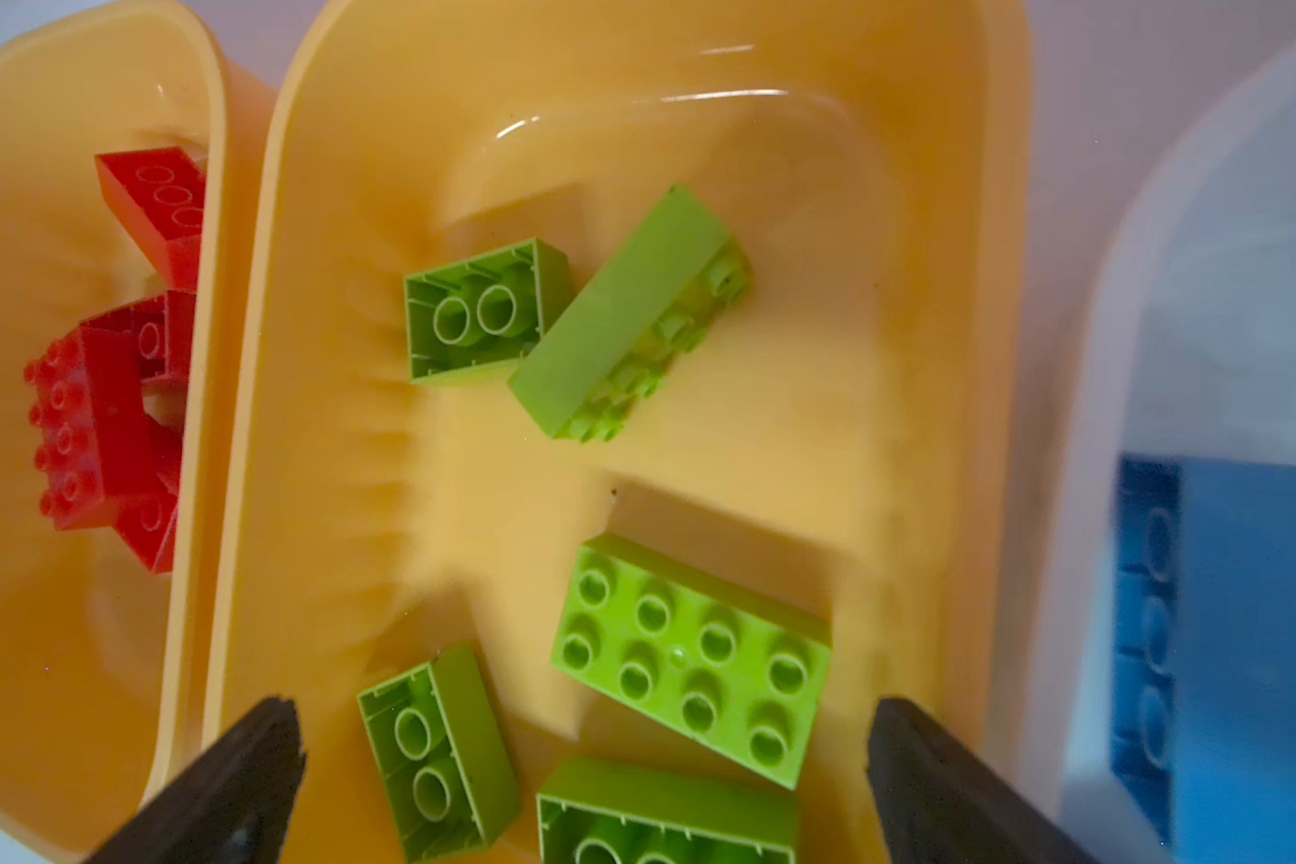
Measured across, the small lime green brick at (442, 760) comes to 0.038 m.
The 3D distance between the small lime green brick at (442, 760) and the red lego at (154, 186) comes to 0.224 m.
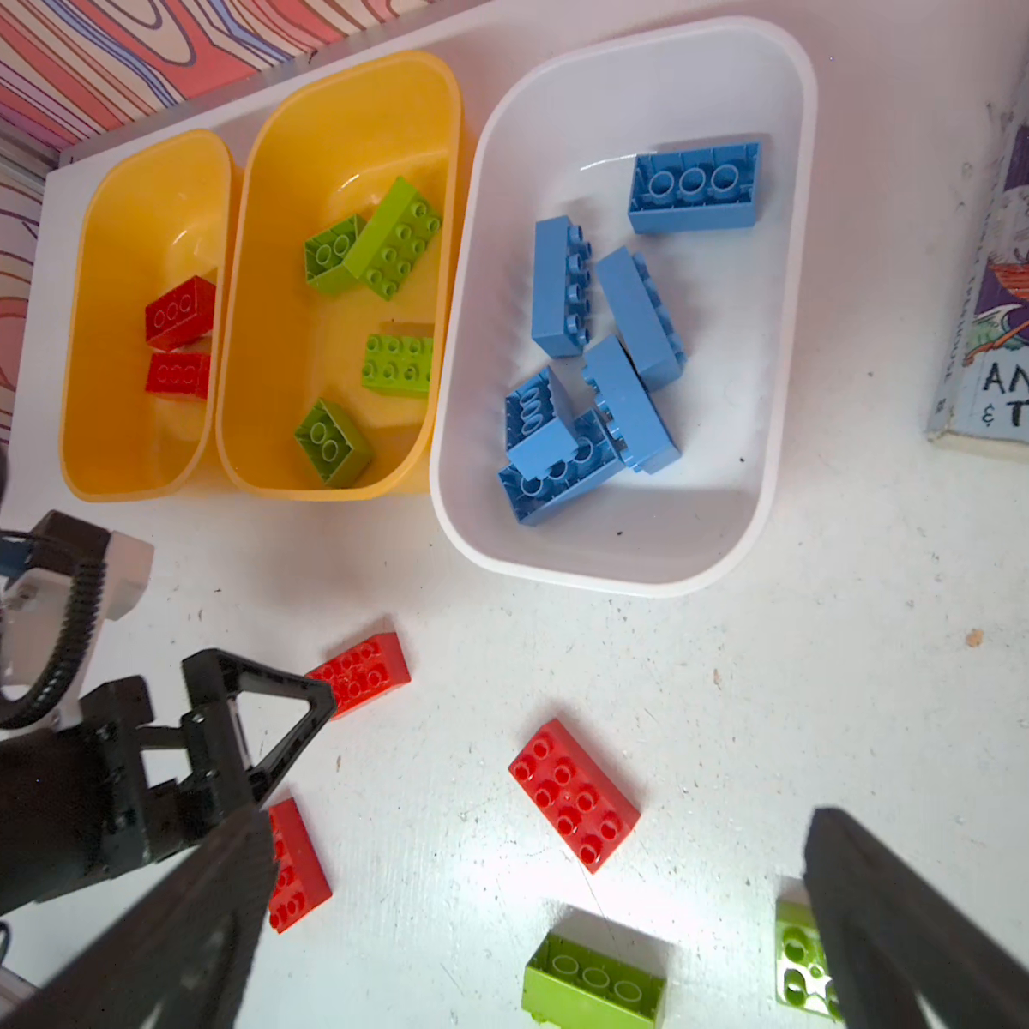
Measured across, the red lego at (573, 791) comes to 0.036 m.
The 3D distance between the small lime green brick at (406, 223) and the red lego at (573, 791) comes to 0.328 m.
